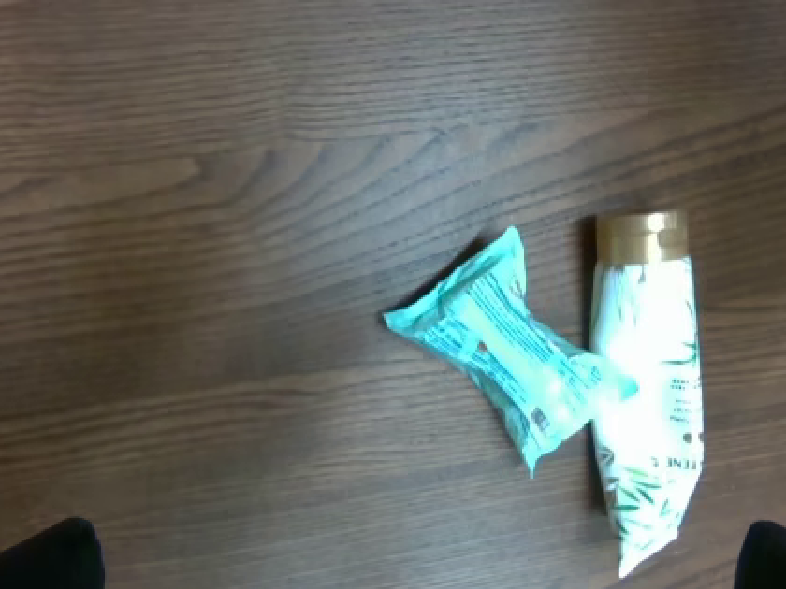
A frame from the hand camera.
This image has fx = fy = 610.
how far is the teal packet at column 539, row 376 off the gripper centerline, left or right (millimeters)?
70 mm right
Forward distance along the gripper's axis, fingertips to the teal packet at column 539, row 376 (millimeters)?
215 mm
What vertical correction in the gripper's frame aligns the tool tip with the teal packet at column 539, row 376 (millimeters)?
91 mm down
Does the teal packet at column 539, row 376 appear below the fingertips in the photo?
no
